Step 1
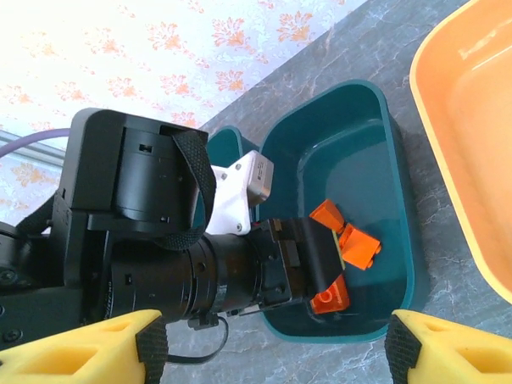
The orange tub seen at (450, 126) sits 27 centimeters from the gripper's fingertips.
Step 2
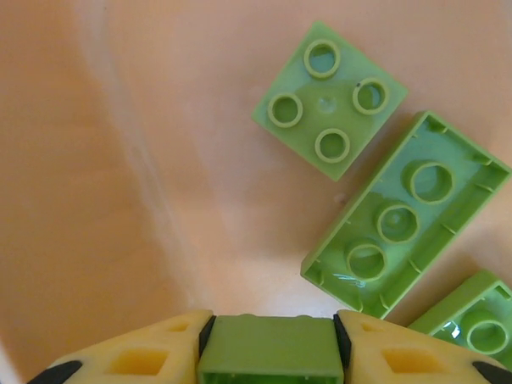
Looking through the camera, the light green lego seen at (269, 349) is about 8 centimeters away.
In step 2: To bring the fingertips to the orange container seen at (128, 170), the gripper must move 5 centimeters left, 3 centimeters up and 4 centimeters forward.
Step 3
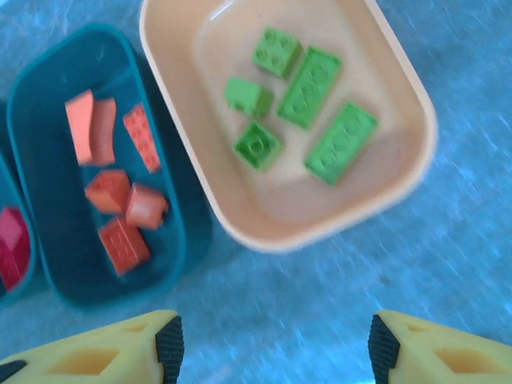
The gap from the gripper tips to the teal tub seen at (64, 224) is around 33 centimeters.
